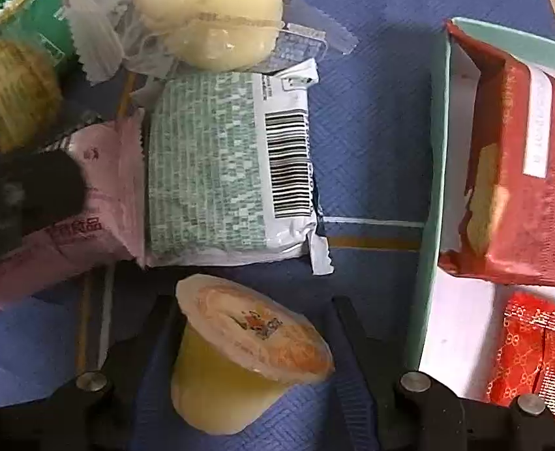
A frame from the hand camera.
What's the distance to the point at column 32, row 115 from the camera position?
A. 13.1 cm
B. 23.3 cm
A.
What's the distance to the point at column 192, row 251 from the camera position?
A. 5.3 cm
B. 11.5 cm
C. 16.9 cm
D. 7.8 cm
B.
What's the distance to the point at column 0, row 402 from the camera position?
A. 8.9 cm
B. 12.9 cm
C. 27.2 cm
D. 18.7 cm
B.
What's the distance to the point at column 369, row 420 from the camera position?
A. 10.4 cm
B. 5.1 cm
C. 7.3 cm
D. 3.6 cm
C.
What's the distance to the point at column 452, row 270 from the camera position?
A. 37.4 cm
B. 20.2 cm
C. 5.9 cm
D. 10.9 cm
D.
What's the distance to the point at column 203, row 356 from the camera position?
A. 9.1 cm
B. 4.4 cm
A.
